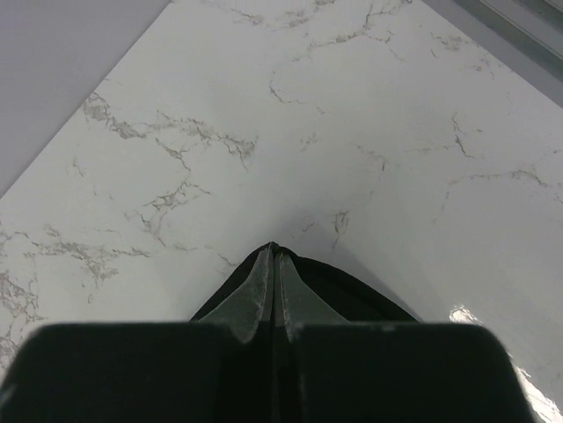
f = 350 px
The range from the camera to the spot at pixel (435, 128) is 7.0 inches.
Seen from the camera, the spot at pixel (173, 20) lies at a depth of 9.6 inches.
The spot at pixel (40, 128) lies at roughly 10.1 inches from the camera.
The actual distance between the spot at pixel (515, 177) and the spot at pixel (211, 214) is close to 6.5 inches.
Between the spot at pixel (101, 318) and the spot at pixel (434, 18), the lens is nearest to the spot at pixel (434, 18).
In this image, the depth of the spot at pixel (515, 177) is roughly 6.4 inches.
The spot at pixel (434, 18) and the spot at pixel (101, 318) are 10.9 inches apart.
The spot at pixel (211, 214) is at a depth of 8.5 inches.
